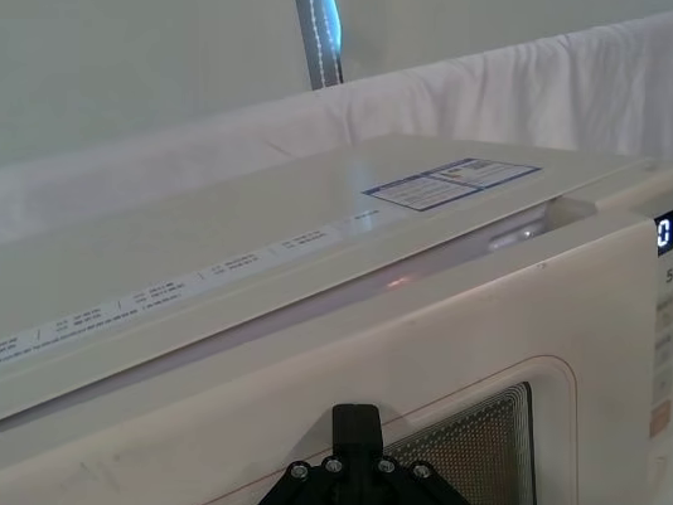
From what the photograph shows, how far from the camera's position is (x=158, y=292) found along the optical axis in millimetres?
229

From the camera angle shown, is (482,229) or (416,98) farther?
(416,98)

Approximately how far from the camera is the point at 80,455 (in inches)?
6.07

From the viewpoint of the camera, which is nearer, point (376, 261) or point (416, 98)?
point (376, 261)

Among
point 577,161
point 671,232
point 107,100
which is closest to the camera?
point 671,232

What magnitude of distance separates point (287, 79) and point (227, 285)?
62.0 cm

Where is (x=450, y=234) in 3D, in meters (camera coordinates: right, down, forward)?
(0.054, -0.008, 0.237)

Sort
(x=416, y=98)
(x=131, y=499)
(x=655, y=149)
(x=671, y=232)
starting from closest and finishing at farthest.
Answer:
1. (x=131, y=499)
2. (x=671, y=232)
3. (x=416, y=98)
4. (x=655, y=149)

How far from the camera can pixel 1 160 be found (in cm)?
64.3

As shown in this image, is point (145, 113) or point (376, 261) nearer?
point (376, 261)

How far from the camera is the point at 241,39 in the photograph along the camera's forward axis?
0.73m

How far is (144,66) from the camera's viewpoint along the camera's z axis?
2.255ft

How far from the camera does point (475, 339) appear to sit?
19.0cm

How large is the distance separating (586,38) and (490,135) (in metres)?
0.22

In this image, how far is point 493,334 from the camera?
192mm

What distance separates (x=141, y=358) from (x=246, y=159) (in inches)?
14.51

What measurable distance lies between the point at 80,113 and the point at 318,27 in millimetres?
374

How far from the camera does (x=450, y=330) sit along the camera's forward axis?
0.609ft

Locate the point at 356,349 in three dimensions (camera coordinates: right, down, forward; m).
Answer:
(0.007, 0.034, 0.176)

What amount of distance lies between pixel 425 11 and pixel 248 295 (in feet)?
2.64

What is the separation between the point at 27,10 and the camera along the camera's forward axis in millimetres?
613

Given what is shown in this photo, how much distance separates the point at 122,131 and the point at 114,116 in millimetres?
23

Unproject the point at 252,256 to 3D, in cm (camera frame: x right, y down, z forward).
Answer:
(-4.3, 0.2, 25.5)
